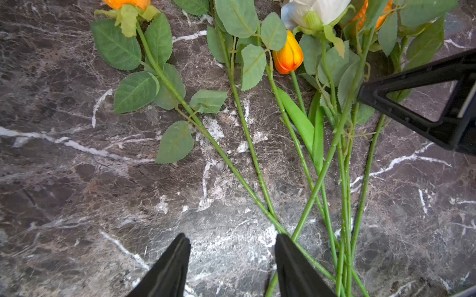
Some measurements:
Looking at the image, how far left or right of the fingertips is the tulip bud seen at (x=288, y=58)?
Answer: 0.065 m to the right.
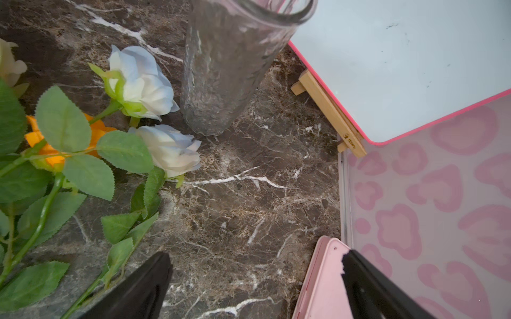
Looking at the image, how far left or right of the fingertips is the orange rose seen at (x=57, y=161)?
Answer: 0.189 m to the left.
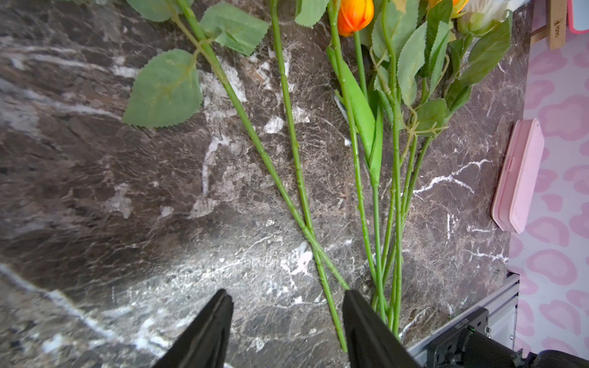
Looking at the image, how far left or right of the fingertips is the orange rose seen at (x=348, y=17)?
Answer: 0.048 m to the right.
